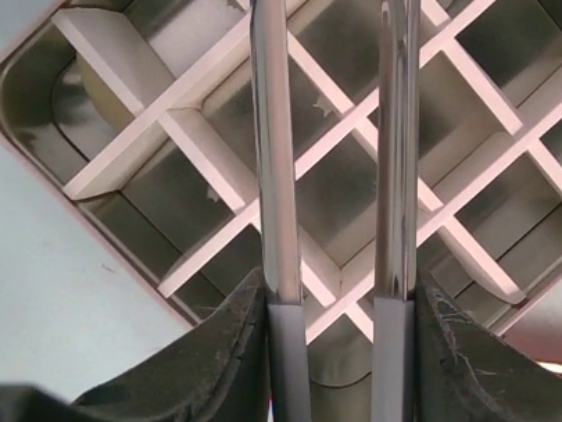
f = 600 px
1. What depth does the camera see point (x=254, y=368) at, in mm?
approx. 104 millimeters
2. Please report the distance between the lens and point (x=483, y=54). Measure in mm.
approx. 242 millimeters
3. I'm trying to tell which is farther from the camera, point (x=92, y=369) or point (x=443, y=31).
point (x=92, y=369)
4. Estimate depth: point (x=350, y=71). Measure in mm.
approx. 248 millimeters
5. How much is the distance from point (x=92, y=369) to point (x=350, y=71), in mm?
approx. 173 millimeters
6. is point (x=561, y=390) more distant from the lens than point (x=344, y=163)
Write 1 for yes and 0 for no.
0
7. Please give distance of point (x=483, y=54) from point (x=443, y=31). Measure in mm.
approx. 58 millimeters
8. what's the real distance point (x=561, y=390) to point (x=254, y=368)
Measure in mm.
approx. 51 millimeters
